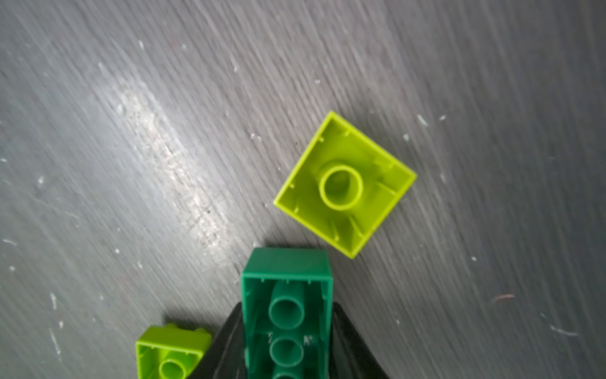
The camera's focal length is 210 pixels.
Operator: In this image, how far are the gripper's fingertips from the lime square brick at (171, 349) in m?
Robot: Around 0.059 meters.
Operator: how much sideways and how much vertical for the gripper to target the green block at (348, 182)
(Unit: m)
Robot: 0.020 meters right and 0.055 meters up.
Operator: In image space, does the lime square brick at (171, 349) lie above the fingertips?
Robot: No.
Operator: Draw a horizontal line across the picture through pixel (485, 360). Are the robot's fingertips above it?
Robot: Yes.
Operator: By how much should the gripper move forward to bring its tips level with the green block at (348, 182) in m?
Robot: Around 0.010 meters.
